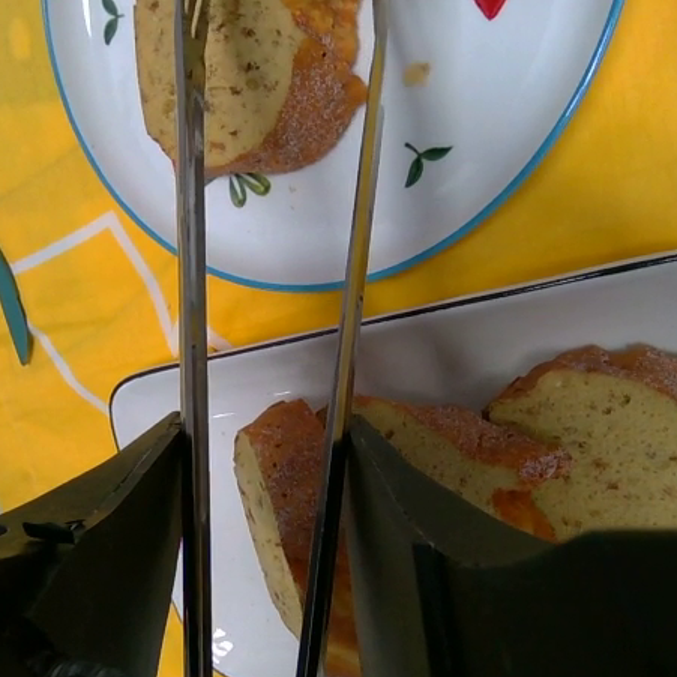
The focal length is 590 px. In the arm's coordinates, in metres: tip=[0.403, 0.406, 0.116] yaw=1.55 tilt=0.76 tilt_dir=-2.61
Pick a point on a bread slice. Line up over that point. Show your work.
Bread slice: at (667, 440)
Where the gripper would land: (354, 367)
Error right in the image ≈ 0.093 m
Error up in the image ≈ -0.005 m
Image right, in the arm's axes = (cos(yaw), sin(yaw)) = (cos(1.55), sin(1.55)) = (0.021, 1.000)
Image up, in the arm's axes = (-sin(yaw), cos(yaw)) = (-1.000, 0.021)
Move = error right × image right + error up × image up = 0.093 × (0.021, 1.000) + (-0.005) × (-1.000, 0.021) = (0.007, 0.093) m
New position = tip + move = (0.403, 0.406) + (0.007, 0.093) = (0.410, 0.499) m
Length of the move = √(0.007² + 0.093²) = 0.093 m
Lined up already (within 0.02 m)? 0.093 ≥ 0.02, so no
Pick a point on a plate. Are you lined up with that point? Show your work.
Plate: at (509, 77)
Where the gripper would land: (354, 367)
Error right in the image ≈ 0.041 m
Error up in the image ≈ 0.092 m
Image right, in the arm's axes = (cos(yaw), sin(yaw)) = (cos(1.55), sin(1.55)) = (0.021, 1.000)
Image up, in the arm's axes = (-sin(yaw), cos(yaw)) = (-1.000, 0.021)
Move = error right × image right + error up × image up = 0.041 × (0.021, 1.000) + 0.092 × (-1.000, 0.021) = (-0.091, 0.043) m
New position = tip + move = (0.403, 0.406) + (-0.091, 0.043) = (0.312, 0.449) m
Length of the move = √((-0.091)² + 0.043²) = 0.101 m
Lined up (within 0.02 m)? 0.101 ≥ 0.02, so no
